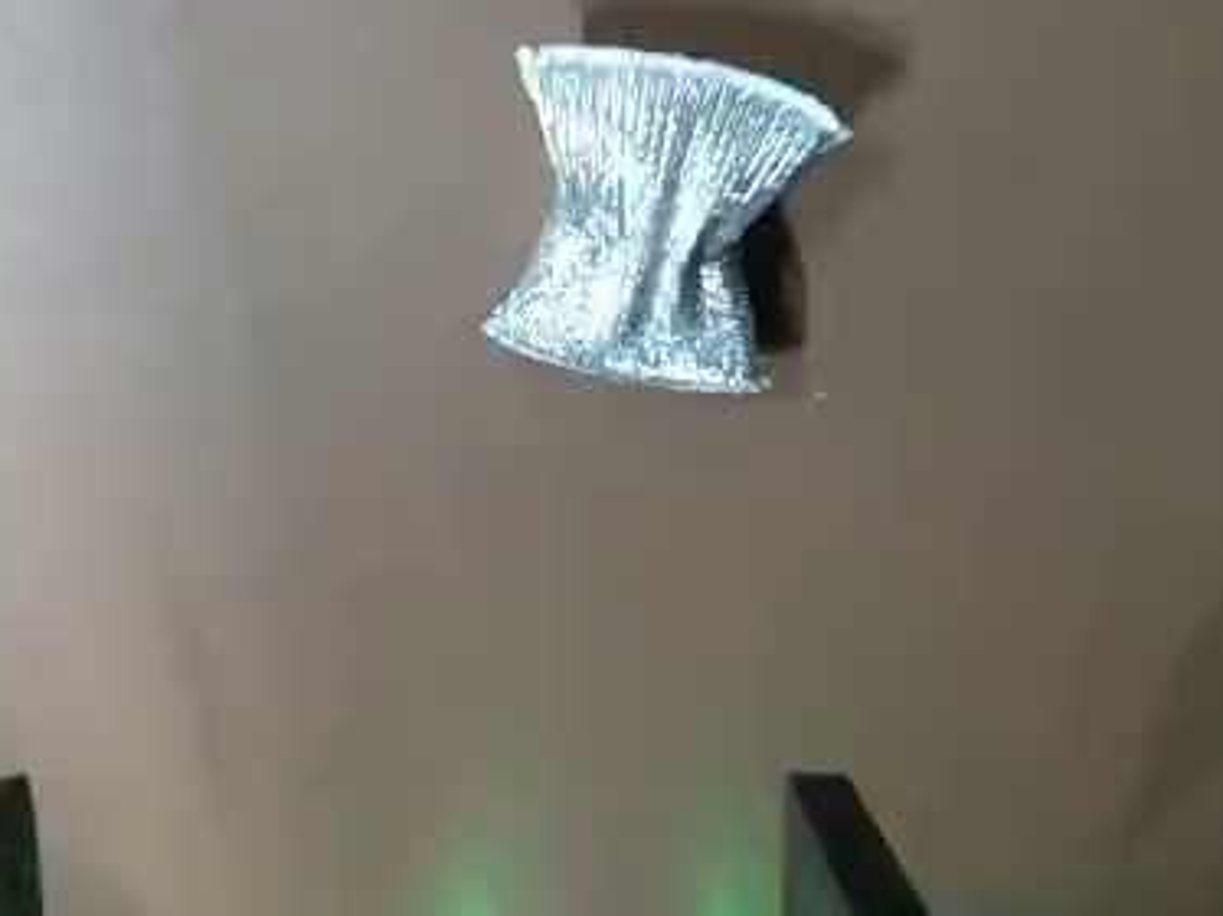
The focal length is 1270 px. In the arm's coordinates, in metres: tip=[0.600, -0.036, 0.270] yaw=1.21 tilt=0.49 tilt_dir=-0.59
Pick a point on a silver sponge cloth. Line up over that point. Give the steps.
Silver sponge cloth: pixel (671, 152)
Spot straight below the gripper: (565, 51)
Gap right in the image ≈ 0.033 m
Gap up in the image ≈ -0.024 m
Image right, in the arm's axes = (cos(yaw), sin(yaw)) = (cos(1.21), sin(1.21)) = (0.353, 0.936)
Image up, in the arm's axes = (-sin(yaw), cos(yaw)) = (-0.936, 0.353)
Move = gap right × image right + gap up × image up = 0.033 × (0.353, 0.936) + (-0.024) × (-0.936, 0.353) = (0.034, 0.022) m
New position = tip + move = (0.600, -0.036) + (0.034, 0.022) = (0.634, -0.014) m
Length of the move = √(0.034² + 0.022²) = 0.040 m
Lined up before moving (within 0.02 m)? 0.040 ≥ 0.02, so no
